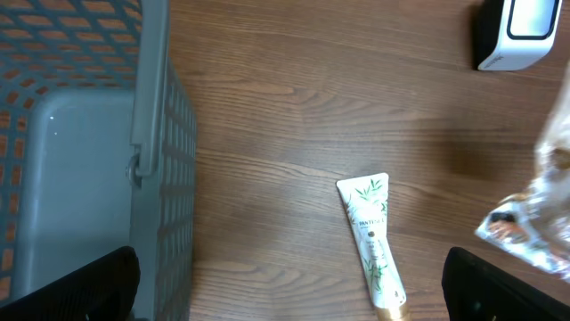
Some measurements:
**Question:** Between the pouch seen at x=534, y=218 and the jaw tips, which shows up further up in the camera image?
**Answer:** the pouch seen at x=534, y=218

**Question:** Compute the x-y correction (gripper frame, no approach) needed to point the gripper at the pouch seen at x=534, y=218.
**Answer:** 266 millimetres to the right; 118 millimetres down

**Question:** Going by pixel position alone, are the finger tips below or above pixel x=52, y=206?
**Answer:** below

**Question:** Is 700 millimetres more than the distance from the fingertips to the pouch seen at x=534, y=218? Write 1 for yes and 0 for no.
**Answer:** 1

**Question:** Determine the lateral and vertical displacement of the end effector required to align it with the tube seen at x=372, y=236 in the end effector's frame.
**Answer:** 126 millimetres to the right; 211 millimetres down

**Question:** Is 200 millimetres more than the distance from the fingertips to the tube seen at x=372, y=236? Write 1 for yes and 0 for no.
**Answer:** 0

